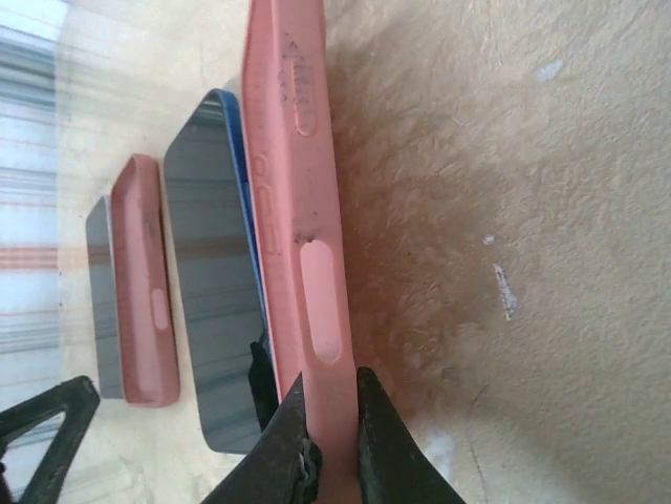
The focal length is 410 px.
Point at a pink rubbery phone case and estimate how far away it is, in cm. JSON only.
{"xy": [148, 352], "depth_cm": 25.2}
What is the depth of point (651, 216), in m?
0.07
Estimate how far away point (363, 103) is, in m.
0.12
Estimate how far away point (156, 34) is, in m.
0.26
